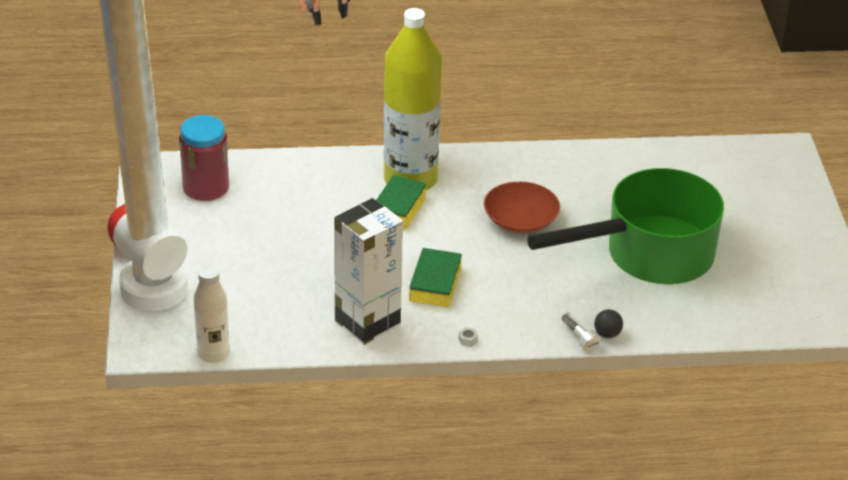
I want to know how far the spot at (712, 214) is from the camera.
9.8 ft from the camera.
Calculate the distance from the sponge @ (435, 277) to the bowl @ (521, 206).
Close to 0.8 ft.
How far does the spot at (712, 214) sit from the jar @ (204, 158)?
It's about 2.6 ft.
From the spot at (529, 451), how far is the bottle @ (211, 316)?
They're about 4.3 ft apart.
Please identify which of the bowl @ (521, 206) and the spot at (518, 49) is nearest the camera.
That's the bowl @ (521, 206).
